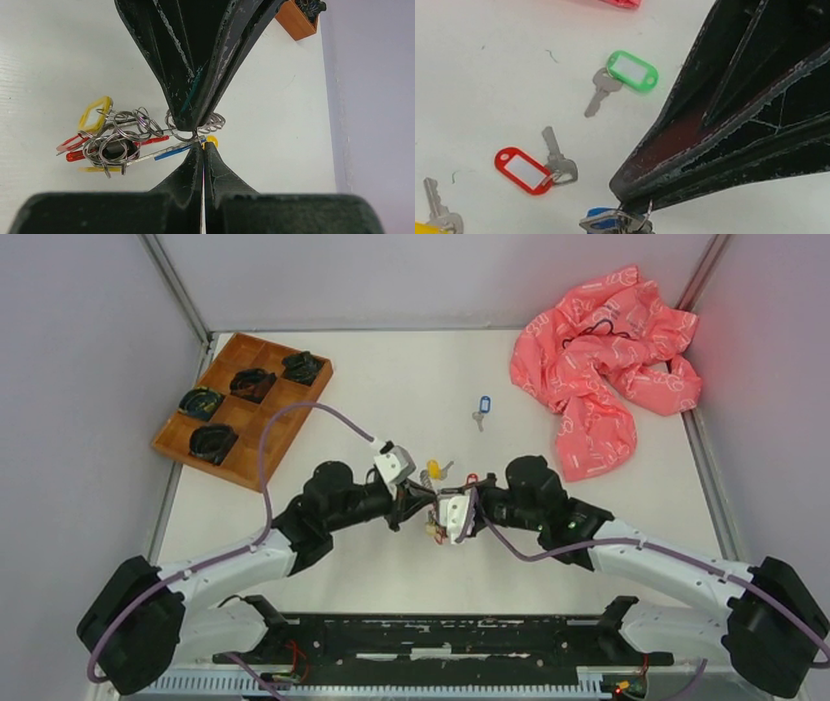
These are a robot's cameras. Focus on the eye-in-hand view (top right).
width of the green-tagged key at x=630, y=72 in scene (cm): 2.4
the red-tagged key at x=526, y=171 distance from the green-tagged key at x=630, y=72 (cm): 12.1
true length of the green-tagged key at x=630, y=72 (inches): 1.9
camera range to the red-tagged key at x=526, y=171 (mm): 326
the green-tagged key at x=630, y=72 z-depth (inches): 14.7
